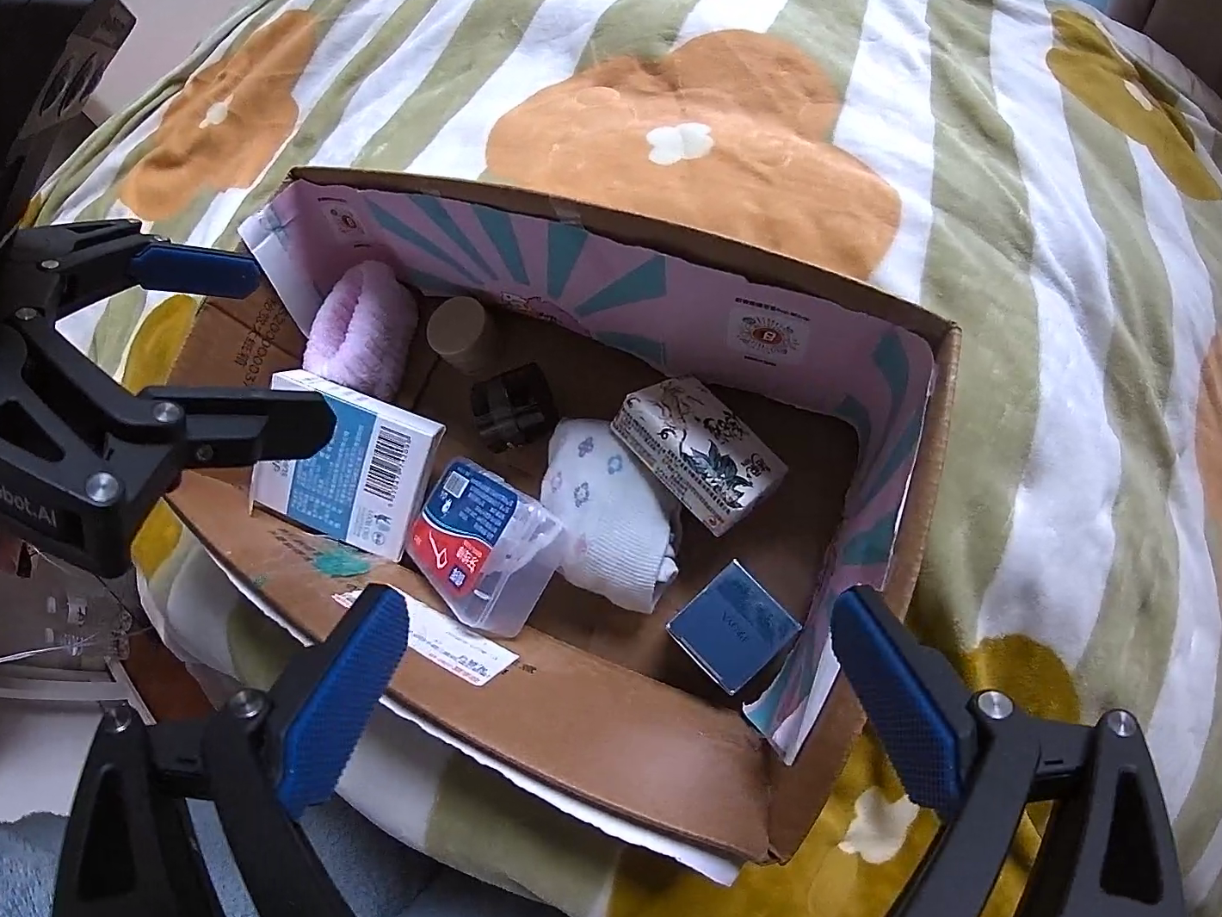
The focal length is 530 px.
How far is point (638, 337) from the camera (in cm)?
21.9
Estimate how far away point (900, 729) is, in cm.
7.3
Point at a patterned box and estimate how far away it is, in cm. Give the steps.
Pixel: (700, 449)
Endpoints: (639, 390), (755, 505)
Span in the image = √((755 − 639)² + (505 − 390)²) = 163 px
Physical span ≈ 6.0 cm
Distance from the camera = focal length × physical span ÷ span in the image = 530 × 6.0 ÷ 163 = 19.5 cm
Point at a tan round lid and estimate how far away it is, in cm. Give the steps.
Pixel: (460, 335)
Endpoints: (445, 360), (490, 315)
Span in the image = √((490 − 445)² + (360 − 315)²) = 64 px
Physical span ≈ 3.0 cm
Distance from the camera = focal length × physical span ÷ span in the image = 530 × 3.0 ÷ 64 = 24.8 cm
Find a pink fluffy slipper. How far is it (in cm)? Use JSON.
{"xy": [355, 331], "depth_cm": 22.7}
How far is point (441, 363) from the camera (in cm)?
25.9
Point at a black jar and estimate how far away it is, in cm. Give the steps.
Pixel: (507, 403)
Endpoints: (473, 423), (552, 394)
Span in the image = √((552 − 473)² + (423 − 394)²) = 84 px
Physical span ≈ 3.6 cm
Distance from the camera = focal length × physical span ÷ span in the image = 530 × 3.6 ÷ 84 = 22.7 cm
